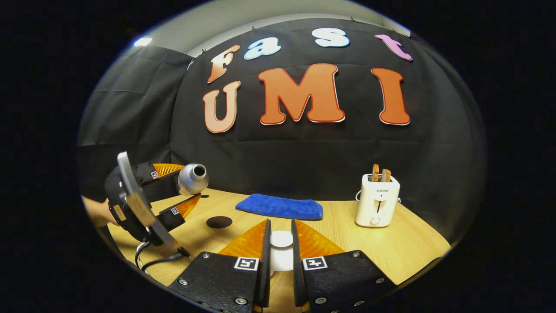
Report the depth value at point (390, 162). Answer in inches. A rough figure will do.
16in.
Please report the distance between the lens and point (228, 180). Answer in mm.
711mm.
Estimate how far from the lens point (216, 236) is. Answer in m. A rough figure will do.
0.31m.
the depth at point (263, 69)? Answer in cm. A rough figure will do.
58cm.
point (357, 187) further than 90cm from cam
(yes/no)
No.
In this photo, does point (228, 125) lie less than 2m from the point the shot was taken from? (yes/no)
Yes.
